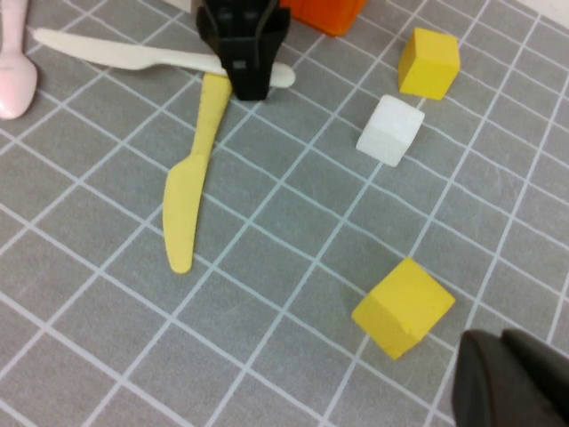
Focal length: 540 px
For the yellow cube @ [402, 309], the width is 4.7 cm.
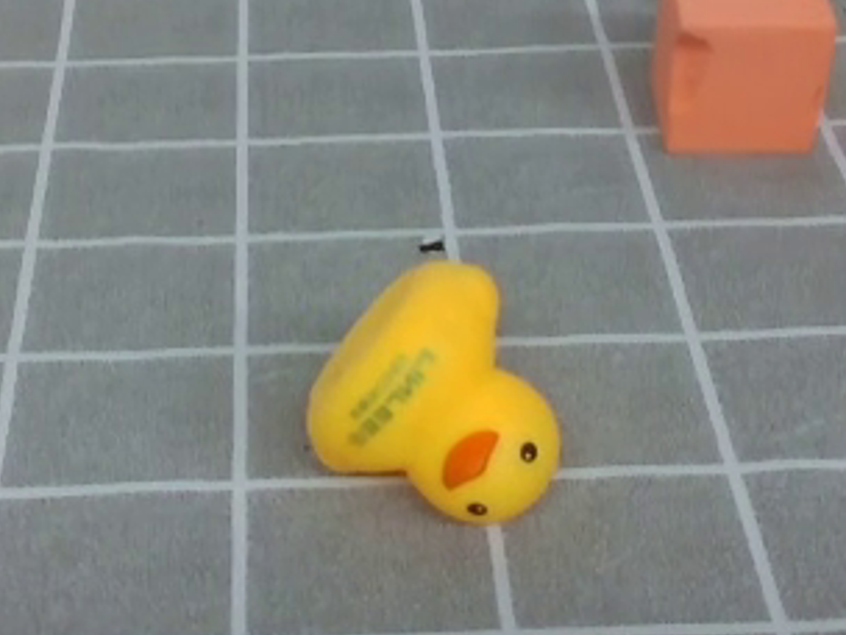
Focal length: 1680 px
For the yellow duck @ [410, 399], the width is 4.5 cm.
